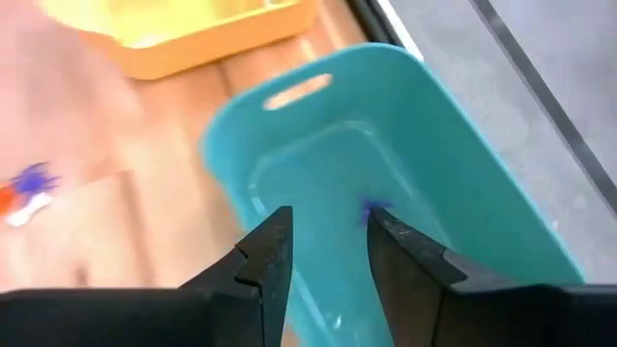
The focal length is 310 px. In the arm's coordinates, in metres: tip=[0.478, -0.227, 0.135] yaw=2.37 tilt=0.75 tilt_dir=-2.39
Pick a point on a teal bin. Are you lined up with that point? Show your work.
Teal bin: at (376, 141)
Spot straight below the gripper: (312, 264)
Error right in the image ≈ 0.052 m
Error up in the image ≈ 0.096 m
Image right, in the arm's axes = (cos(yaw), sin(yaw)) = (cos(2.37), sin(2.37)) = (-0.717, 0.697)
Image up, in the arm's axes = (-sin(yaw), cos(yaw)) = (-0.697, -0.717)
Move = error right × image right + error up × image up = 0.052 × (-0.717, 0.697) + 0.096 × (-0.697, -0.717) = (-0.104, -0.033) m
New position = tip + move = (0.478, -0.227) + (-0.104, -0.033) = (0.374, -0.260) m
Length of the move = √((-0.104)² + (-0.033)²) = 0.109 m
Lined up (within 0.02 m)? 0.109 ≥ 0.02, so no
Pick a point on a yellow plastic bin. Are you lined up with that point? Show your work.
Yellow plastic bin: at (166, 23)
Spot straight below the gripper: (312, 264)
Error right in the image ≈ -0.133 m
Error up in the image ≈ 0.204 m
Image right, in the arm's axes = (cos(yaw), sin(yaw)) = (cos(2.37), sin(2.37)) = (-0.717, 0.697)
Image up, in the arm's axes = (-sin(yaw), cos(yaw)) = (-0.697, -0.717)
Move = error right × image right + error up × image up = -0.133 × (-0.717, 0.697) + 0.204 × (-0.697, -0.717) = (-0.047, -0.239) m
New position = tip + move = (0.478, -0.227) + (-0.047, -0.239) = (0.431, -0.466) m
Length of the move = √((-0.047)² + (-0.239)²) = 0.244 m
Lined up (within 0.02 m)? 0.244 ≥ 0.02, so no
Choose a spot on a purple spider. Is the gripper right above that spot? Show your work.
Purple spider: at (33, 182)
Spot straight below the gripper: (312, 264)
Error right in the image ≈ -0.209 m
Error up in the image ≈ 0.055 m
Image right, in the arm's axes = (cos(yaw), sin(yaw)) = (cos(2.37), sin(2.37)) = (-0.717, 0.697)
Image up, in the arm's axes = (-sin(yaw), cos(yaw)) = (-0.697, -0.717)
Move = error right × image right + error up × image up = -0.209 × (-0.717, 0.697) + 0.055 × (-0.697, -0.717) = (0.112, -0.185) m
New position = tip + move = (0.478, -0.227) + (0.112, -0.185) = (0.590, -0.412) m
Length of the move = √(0.112² + (-0.185)²) = 0.216 m
Lined up (within 0.02 m)? 0.216 ≥ 0.02, so no
